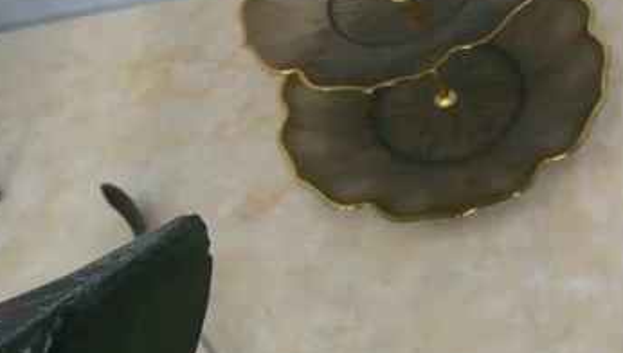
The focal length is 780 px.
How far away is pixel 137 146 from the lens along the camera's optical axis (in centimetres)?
69.3

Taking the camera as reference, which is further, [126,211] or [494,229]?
[126,211]

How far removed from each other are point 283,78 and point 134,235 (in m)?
0.172

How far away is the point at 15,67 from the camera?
0.826m

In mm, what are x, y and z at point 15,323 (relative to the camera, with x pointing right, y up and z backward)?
(-34, -17, -100)

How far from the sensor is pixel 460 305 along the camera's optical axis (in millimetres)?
495

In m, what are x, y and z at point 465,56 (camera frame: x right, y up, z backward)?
(0.121, 0.094, -0.601)

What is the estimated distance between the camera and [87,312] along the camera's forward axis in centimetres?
10.7

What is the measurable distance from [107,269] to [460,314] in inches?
15.79

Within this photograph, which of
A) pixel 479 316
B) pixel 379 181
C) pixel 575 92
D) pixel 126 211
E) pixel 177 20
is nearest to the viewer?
pixel 479 316

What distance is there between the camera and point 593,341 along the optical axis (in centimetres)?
44.8

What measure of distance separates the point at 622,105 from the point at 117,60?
47.0 centimetres

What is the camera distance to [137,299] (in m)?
0.122

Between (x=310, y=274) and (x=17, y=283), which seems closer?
(x=310, y=274)

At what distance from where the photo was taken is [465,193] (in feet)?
1.683

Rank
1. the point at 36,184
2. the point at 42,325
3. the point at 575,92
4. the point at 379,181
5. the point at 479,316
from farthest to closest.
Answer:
the point at 36,184 > the point at 379,181 > the point at 575,92 > the point at 479,316 > the point at 42,325

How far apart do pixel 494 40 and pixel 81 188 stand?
14.13 inches

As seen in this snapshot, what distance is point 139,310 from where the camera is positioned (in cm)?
12.3

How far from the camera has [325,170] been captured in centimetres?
56.2

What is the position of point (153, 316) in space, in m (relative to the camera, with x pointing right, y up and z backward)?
(-0.023, -0.021, -0.128)

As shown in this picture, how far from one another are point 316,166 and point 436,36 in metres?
0.153
